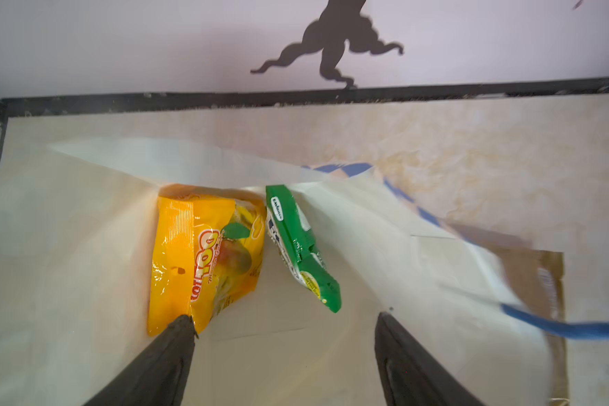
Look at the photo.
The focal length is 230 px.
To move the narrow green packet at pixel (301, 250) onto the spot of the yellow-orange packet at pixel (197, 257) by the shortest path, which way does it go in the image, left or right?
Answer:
Left.
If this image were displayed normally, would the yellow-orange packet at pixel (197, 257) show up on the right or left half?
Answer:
Left.
